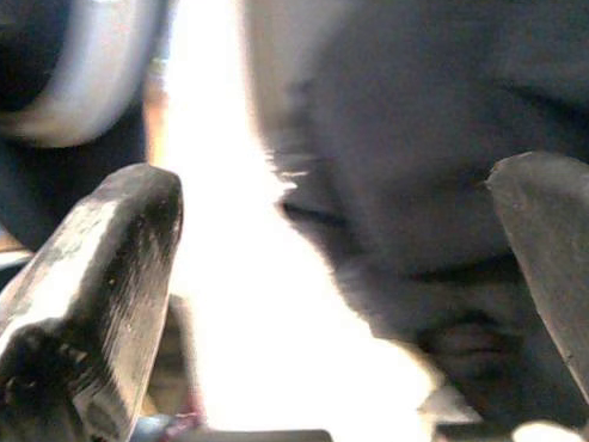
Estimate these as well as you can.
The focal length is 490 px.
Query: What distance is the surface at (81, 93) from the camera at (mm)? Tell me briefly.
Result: Estimated at 283 mm.
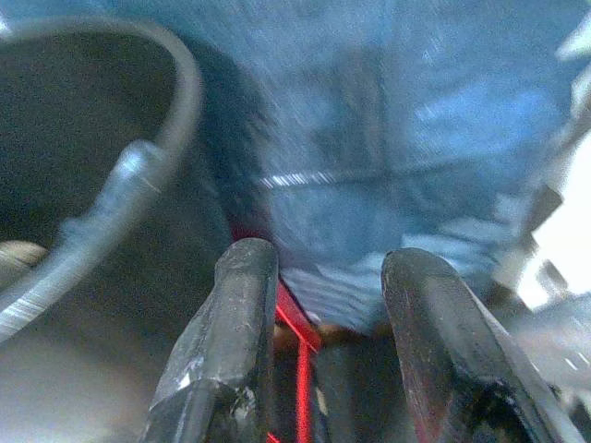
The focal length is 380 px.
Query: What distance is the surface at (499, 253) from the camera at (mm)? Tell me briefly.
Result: Estimated at 501 mm.
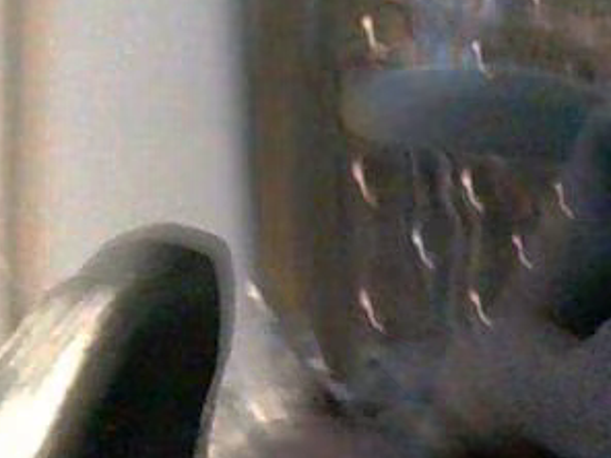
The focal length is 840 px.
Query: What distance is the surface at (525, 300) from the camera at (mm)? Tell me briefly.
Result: Estimated at 104 mm.
